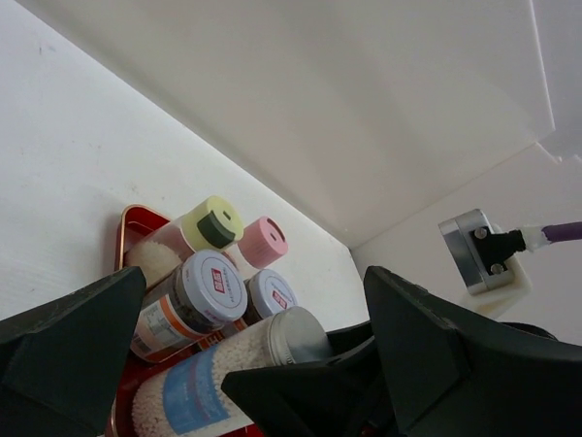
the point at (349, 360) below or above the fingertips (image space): below
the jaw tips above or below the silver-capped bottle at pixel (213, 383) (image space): above
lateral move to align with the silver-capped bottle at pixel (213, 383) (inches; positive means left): 1.1
